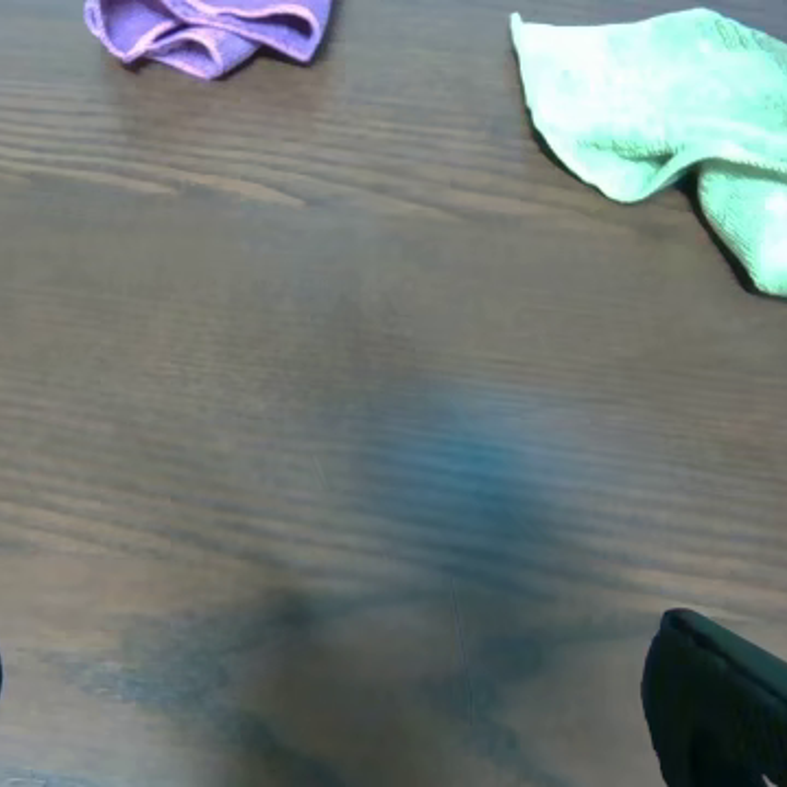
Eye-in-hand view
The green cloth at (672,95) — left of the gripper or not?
No
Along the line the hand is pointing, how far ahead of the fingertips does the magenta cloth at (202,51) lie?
357 mm
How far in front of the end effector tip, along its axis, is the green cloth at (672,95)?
324 mm
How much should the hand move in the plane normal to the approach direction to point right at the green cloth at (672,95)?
183 mm right; 51 mm up
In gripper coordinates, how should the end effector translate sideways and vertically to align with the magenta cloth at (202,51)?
62 mm left; 71 mm up
